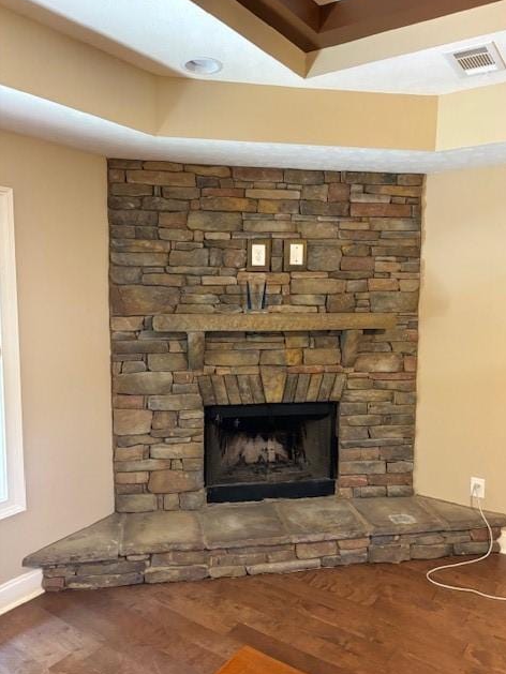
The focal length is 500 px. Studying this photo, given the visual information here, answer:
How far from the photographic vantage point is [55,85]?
72.6 inches

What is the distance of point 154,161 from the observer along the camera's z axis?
2.72 meters

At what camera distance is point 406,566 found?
2.73 m

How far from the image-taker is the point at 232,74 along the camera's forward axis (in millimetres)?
2170

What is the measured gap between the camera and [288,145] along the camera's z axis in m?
2.37

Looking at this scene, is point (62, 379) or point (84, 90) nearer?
point (84, 90)

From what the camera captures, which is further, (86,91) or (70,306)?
(70,306)

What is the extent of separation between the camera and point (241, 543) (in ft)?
8.51

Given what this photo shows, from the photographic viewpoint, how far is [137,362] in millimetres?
2844

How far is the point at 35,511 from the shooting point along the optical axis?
8.24ft

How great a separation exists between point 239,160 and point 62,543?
2200mm

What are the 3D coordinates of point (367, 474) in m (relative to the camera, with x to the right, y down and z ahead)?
(0.71, 0.85, 3.12)

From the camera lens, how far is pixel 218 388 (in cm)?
293

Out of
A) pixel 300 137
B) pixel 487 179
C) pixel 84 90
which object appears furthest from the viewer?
pixel 487 179

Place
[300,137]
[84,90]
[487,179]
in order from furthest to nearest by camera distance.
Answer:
[487,179] → [300,137] → [84,90]

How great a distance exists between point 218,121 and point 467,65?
1082 millimetres

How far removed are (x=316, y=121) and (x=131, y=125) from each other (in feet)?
2.78

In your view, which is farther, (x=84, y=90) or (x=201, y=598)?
(x=201, y=598)

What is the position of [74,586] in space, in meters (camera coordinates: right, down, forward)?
(-0.88, 1.24, 2.50)

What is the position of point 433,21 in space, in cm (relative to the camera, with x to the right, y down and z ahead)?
(68, -119, 189)

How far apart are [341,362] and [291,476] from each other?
79 centimetres

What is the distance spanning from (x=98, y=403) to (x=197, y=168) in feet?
4.62

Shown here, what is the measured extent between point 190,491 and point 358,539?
98cm
